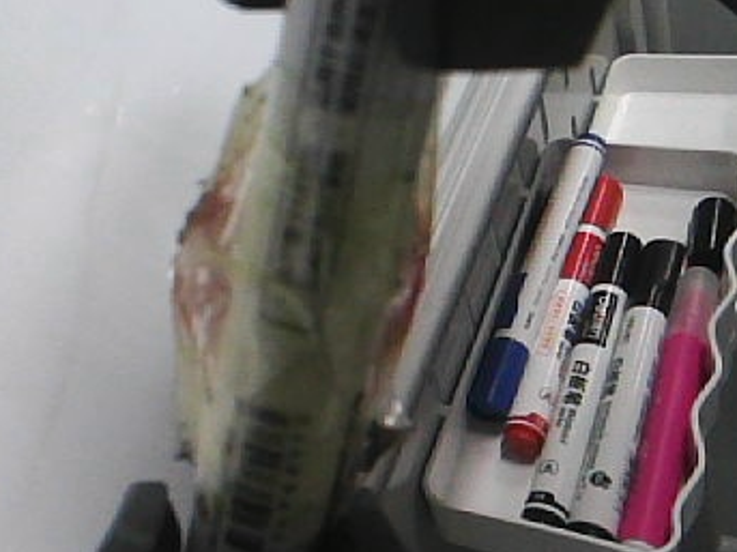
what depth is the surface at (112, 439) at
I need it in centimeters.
20.2

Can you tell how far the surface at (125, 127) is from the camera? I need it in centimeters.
23.1

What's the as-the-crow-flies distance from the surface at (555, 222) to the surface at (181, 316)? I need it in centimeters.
36.5

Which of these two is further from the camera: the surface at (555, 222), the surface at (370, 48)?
surface at (555, 222)

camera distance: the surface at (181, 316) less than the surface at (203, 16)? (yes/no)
Yes.

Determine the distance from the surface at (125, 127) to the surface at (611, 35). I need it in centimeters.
41.2

